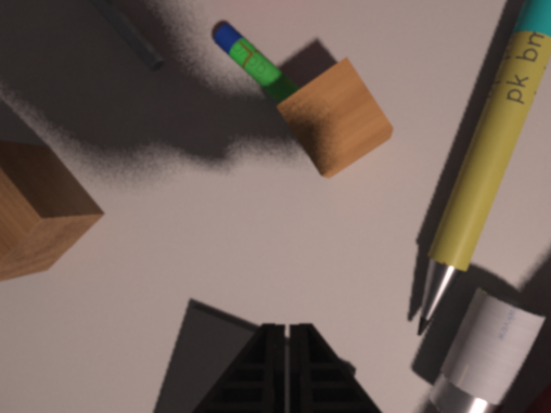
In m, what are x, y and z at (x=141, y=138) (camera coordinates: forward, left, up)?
(0.222, 0.063, 0.032)

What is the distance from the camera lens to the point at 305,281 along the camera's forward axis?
0.21 m

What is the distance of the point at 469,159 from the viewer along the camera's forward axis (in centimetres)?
17.9

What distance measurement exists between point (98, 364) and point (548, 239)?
0.22m

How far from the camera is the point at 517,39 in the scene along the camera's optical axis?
0.17m

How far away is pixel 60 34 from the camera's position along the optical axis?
0.23 metres

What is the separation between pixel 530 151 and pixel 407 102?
54 millimetres

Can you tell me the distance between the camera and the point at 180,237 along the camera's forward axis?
219mm

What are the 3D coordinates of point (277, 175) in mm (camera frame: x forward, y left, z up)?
(208, -1, 14)

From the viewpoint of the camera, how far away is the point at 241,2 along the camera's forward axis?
210mm

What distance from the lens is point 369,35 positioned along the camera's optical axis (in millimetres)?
198

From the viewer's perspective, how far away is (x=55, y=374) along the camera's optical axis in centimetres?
23.5

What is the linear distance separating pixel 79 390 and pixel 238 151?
0.14m
